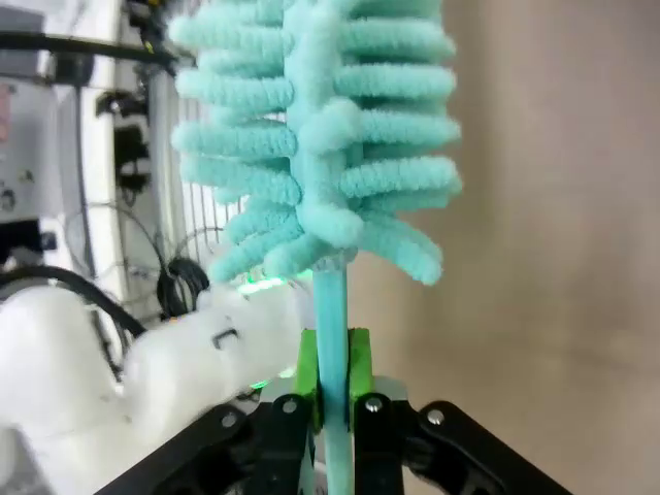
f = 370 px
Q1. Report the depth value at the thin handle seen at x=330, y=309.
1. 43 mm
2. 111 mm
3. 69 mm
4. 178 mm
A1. 2

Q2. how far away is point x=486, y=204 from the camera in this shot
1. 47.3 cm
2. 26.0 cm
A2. 2

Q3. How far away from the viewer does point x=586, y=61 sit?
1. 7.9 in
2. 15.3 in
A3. 1

